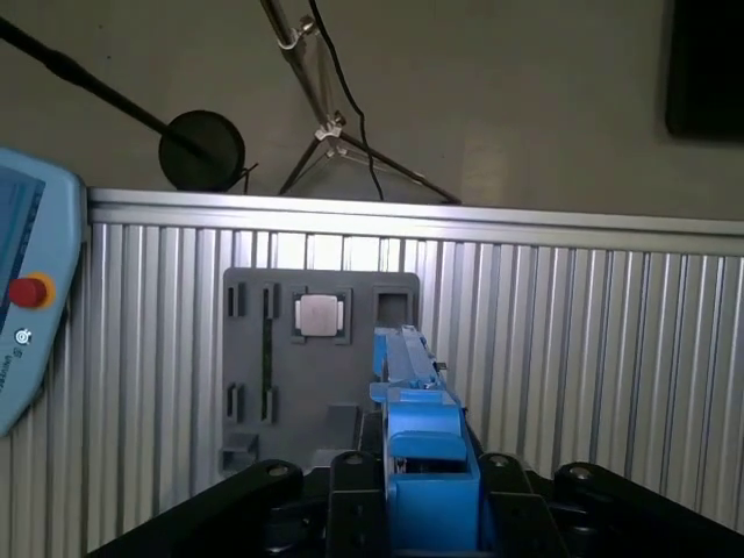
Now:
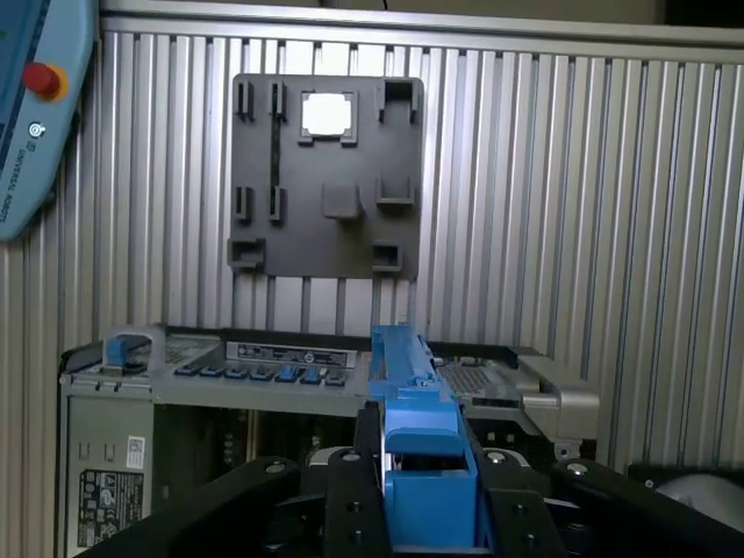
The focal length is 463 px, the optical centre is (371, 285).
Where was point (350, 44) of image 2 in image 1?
[343, 236]
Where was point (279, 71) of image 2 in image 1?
[271, 264]
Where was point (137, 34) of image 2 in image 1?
[126, 225]
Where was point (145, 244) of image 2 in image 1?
[135, 438]
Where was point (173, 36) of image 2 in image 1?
[163, 227]
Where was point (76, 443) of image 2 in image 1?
out of view
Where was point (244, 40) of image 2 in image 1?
[235, 231]
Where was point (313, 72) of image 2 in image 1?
[305, 266]
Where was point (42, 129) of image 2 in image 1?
[28, 334]
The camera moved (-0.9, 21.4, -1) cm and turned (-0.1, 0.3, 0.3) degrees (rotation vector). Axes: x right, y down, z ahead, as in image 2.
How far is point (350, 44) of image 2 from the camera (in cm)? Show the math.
Match in image 1: (343, 236)
Lens distortion: small
Corrected for the turn = (343, 236) rotated by (0.1, -0.3, -0.3) degrees = (340, 235)
Parallax in y = 235 − 44 = 191 px
Pixels from centre = 235 − 285 = -50 px
Depth = (focal length × move down − pixels from centre × move ahead) / parallax = (463 × 21.4 − (-50) × (-1)) / 191 = (9908.2 − 50) / 191 = 9858.2 / 191 = 51.6 cm
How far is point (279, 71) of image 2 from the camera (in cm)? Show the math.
Match in image 1: (271, 264)
Lens distortion: small
Corrected for the turn = (271, 264) rotated by (0.1, -0.3, -0.3) degrees = (268, 264)
Parallax in y = 264 − 71 = 193 px
Pixels from centre = 264 − 285 = -21 px
Depth = (focal length × move down − pixels from centre × move ahead) / parallax = (463 × 21.4 − (-21) × (-1)) / 193 = (9908.2 − 21) / 193 = 9887.2 / 193 = 51.2 cm
